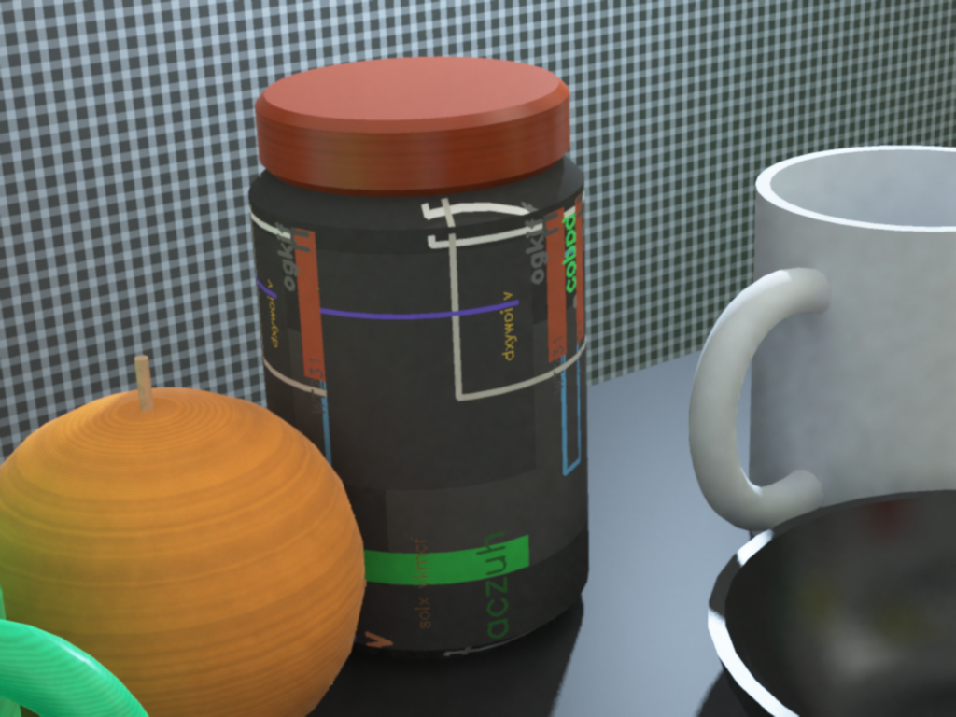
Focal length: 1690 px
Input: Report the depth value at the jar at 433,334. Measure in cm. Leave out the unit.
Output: 32.7
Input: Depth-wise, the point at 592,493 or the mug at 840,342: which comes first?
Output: mug at 840,342
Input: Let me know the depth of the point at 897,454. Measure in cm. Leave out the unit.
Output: 36.8
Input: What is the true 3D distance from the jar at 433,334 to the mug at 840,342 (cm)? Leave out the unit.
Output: 9.4
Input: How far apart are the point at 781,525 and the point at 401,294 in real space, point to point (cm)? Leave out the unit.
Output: 9.1
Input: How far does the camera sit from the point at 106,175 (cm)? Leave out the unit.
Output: 71.9
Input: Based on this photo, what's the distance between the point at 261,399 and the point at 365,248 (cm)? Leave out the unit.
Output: 48.3
